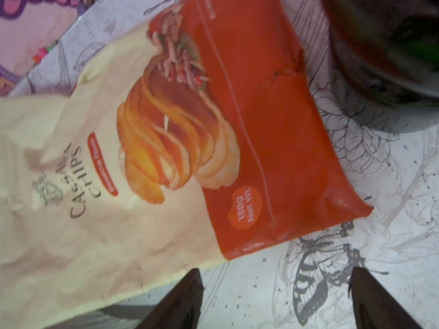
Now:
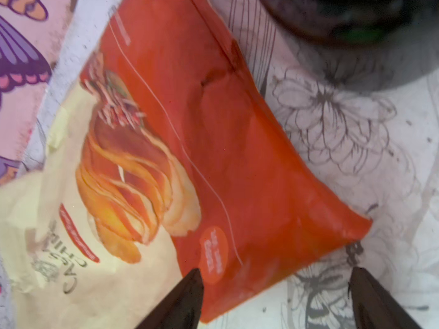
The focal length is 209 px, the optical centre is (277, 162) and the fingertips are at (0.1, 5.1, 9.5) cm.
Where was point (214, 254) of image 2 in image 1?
[246, 207]
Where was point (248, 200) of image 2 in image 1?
[286, 172]
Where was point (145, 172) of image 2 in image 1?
[190, 127]
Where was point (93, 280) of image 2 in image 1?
[104, 211]
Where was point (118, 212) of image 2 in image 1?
[152, 155]
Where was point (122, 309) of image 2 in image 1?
[135, 241]
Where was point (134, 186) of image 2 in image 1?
[176, 137]
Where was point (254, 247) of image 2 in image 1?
[285, 208]
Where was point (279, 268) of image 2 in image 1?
[299, 227]
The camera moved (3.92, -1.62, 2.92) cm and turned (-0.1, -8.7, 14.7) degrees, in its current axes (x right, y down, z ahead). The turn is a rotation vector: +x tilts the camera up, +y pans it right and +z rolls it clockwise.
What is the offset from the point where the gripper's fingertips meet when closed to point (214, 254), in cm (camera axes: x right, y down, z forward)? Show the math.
In image 1: (246, 207)
Lens distortion: small
With the camera's turn undone = (246, 207) rotated by (0.1, 8.7, -14.7) degrees = (290, 209)
Parallax in x = 290 − 214 = 76 px
Pixels from centre = 290 − 277 = 13 px
Depth = (focal length × move right − pixels from centre × move ahead) / parallax = (209 × 3.92 − 13 × 2.92) / 76 = (819.28 − 37.96) / 76 = 781.32 / 76 = 10.3 cm
Right of the camera ≈ -3.1 cm
Down from the camera ≈ 4.2 cm
Offset = (right, down, depth) − fingertips = (-3.1, 4.2, 10.3) − (0.1, 5.1, 9.5) = (-3.2, -0.9, 0.8) cm
Would the fingertips close on that exact spot? maybe
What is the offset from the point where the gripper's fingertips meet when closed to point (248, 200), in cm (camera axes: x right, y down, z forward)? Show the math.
In image 1: (286, 172)
Lens distortion: small
With the camera's turn undone = (286, 172) rotated by (0.1, 8.7, -14.7) degrees = (320, 165)
Parallax in x = 320 − 248 = 72 px
Pixels from centre = 320 − 277 = 43 px
Depth = (focal length × move right − pixels from centre × move ahead) / parallax = (209 × 3.92 − 43 × 2.92) / 72 = (819.28 − 125.56) / 72 = 693.72 / 72 = 9.6 cm
Right of the camera ≈ -1.3 cm
Down from the camera ≈ 1.6 cm
Offset = (right, down, depth) − fingertips = (-1.3, 1.6, 9.6) − (0.1, 5.1, 9.5) = (-1.4, -3.5, 0.1) cm
Would the fingertips close on that exact spot? no
